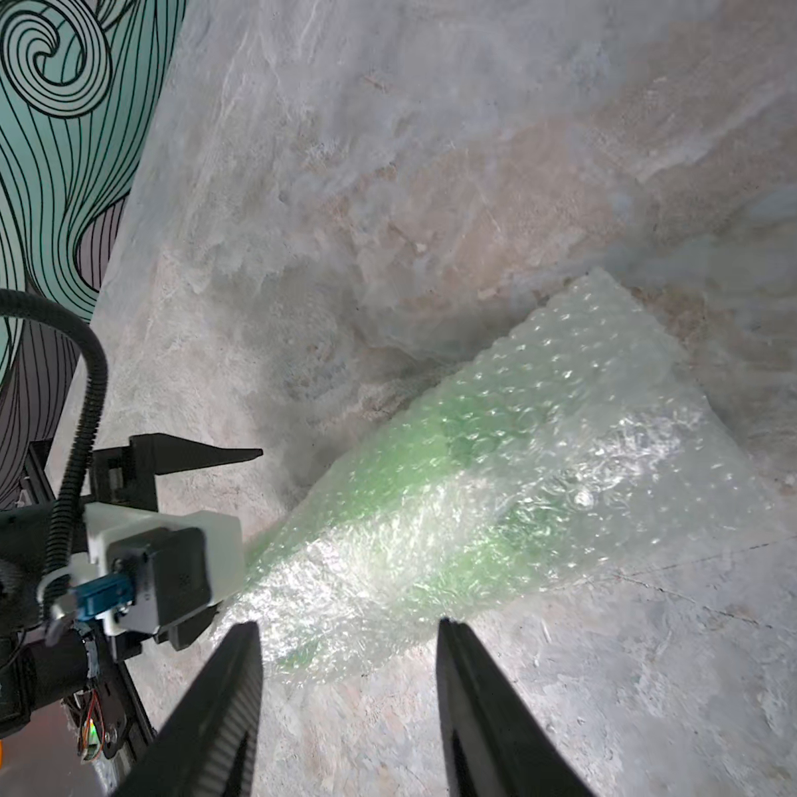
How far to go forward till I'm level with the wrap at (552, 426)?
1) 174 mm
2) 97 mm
2
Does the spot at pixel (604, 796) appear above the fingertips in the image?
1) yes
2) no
2
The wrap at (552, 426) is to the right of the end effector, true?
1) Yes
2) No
1
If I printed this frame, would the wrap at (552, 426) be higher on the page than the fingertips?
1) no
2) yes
2
